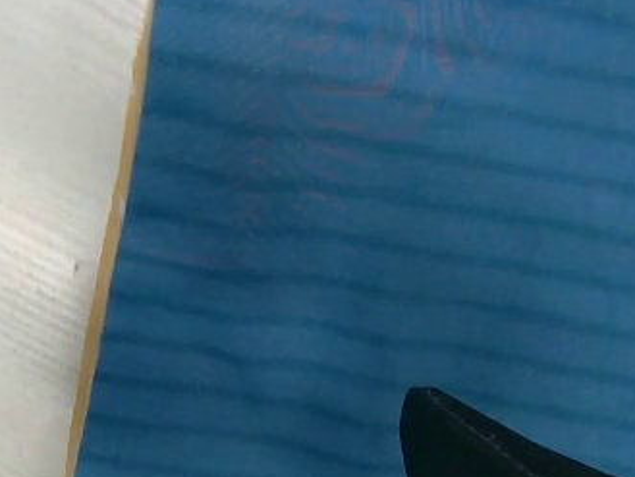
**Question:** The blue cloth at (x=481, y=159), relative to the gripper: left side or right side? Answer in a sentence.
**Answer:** The blue cloth at (x=481, y=159) is positioned to the gripper's right.

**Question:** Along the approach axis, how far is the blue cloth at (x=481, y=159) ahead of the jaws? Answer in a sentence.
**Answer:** The axial distance from the jaws to the blue cloth at (x=481, y=159) is 6.1cm.

